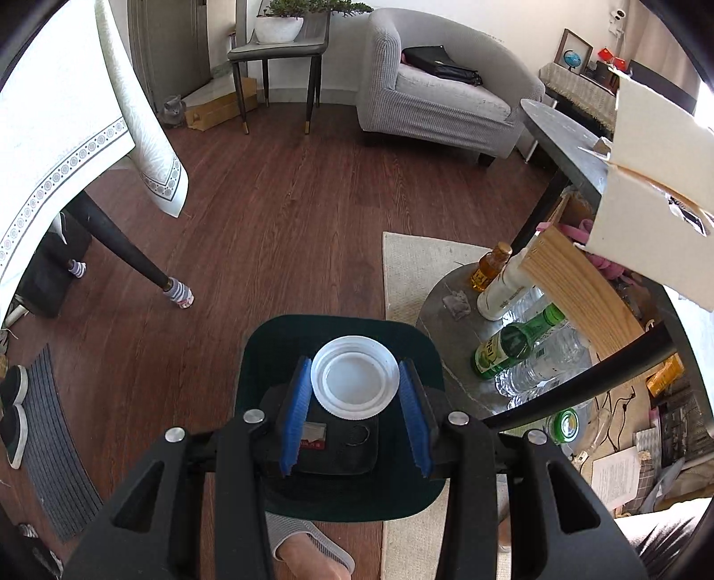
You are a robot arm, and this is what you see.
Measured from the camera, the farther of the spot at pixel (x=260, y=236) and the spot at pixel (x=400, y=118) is the spot at pixel (x=400, y=118).
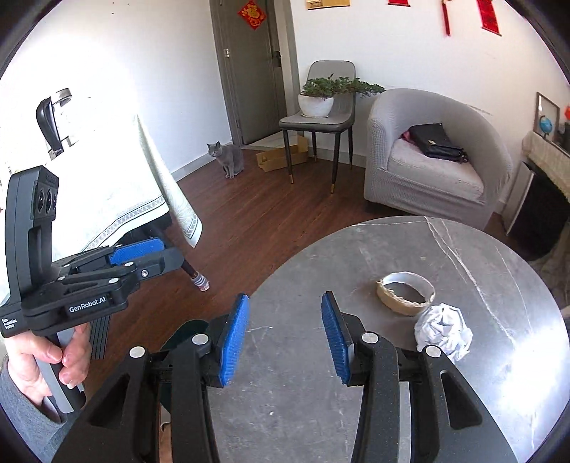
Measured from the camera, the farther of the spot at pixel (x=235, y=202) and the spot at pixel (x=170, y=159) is the spot at pixel (x=170, y=159).
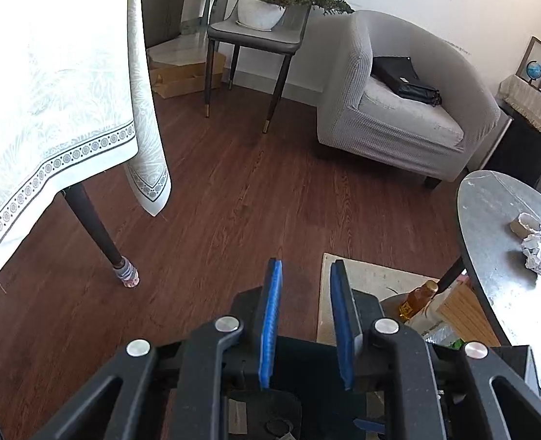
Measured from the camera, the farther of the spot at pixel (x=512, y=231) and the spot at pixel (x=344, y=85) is the spot at pixel (x=344, y=85).
